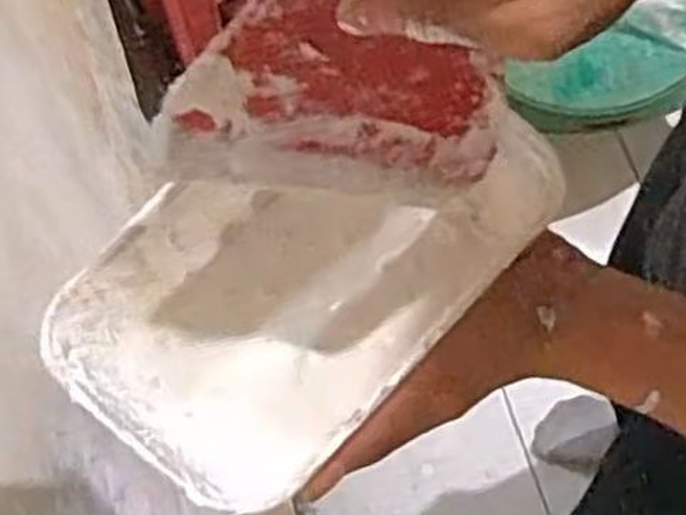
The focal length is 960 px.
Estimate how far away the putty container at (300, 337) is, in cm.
35.8
